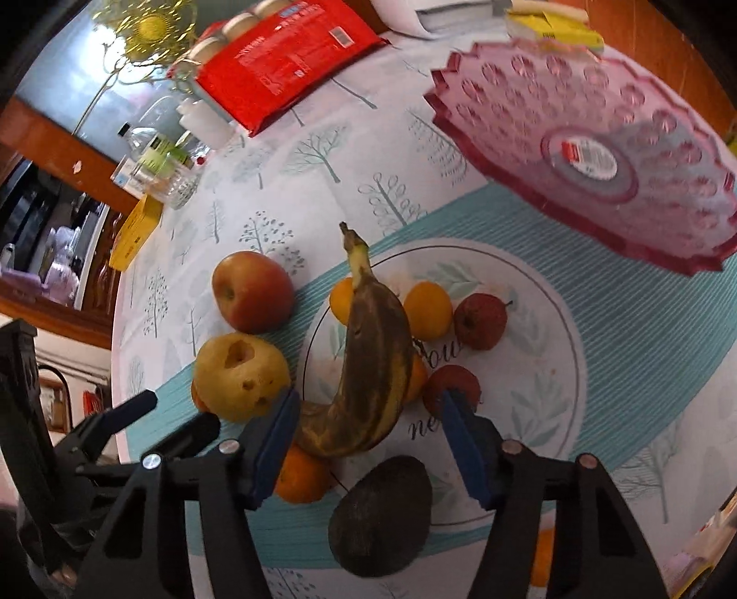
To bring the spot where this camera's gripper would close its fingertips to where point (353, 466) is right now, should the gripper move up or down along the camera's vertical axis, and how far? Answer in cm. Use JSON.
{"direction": "down", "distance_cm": 6.7}

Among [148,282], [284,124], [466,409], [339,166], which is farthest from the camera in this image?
[148,282]

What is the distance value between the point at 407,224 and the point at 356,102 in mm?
225

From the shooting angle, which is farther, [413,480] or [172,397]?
[172,397]

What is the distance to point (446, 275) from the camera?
187 millimetres

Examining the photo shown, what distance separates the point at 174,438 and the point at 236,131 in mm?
530

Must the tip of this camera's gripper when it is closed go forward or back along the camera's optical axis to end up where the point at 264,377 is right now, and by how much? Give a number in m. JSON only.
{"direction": "forward", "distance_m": 0.039}

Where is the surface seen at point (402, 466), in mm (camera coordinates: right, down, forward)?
(19, 83, 141)

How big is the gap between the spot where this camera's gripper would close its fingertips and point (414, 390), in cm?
3.1

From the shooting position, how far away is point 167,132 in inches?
14.55

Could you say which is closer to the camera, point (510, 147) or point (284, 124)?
point (510, 147)

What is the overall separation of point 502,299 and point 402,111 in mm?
238

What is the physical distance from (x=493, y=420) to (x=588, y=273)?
118 mm

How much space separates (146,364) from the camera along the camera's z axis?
12.41 inches

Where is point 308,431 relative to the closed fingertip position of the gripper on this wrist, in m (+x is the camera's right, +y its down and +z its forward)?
(-0.036, 0.030, 0.023)

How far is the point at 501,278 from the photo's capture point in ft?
0.56

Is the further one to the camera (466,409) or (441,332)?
(441,332)

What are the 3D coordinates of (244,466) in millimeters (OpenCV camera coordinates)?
(-37, 44, 68)

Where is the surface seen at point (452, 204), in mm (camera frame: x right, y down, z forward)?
(64, -87, 199)

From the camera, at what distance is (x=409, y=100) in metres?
0.25

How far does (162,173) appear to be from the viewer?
33.0 centimetres

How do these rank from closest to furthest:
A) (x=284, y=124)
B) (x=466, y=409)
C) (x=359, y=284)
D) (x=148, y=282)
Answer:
(x=466, y=409), (x=359, y=284), (x=284, y=124), (x=148, y=282)

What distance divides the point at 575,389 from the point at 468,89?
241 millimetres

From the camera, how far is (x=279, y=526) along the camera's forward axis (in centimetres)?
18.1

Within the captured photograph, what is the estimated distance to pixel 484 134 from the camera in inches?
6.32

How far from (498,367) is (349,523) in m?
0.13

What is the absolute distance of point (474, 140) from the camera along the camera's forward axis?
138 millimetres
